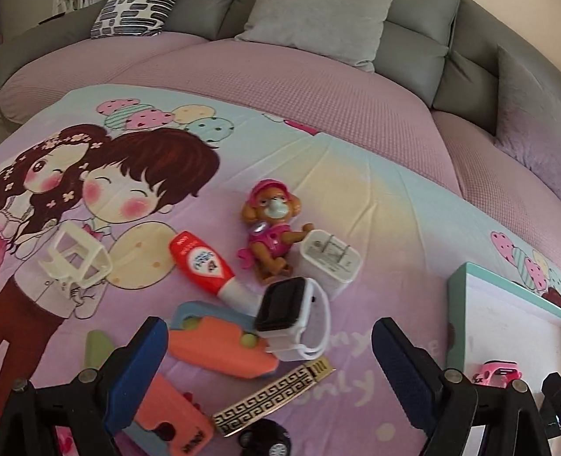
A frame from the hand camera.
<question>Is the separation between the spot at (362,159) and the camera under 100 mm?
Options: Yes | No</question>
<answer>No</answer>
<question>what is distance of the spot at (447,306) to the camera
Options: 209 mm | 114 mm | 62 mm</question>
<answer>209 mm</answer>
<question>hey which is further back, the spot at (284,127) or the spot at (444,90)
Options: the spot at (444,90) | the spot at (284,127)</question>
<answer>the spot at (444,90)</answer>
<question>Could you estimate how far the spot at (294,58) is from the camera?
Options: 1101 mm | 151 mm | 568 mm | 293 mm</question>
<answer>568 mm</answer>
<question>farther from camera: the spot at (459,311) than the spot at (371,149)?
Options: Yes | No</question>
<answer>No</answer>
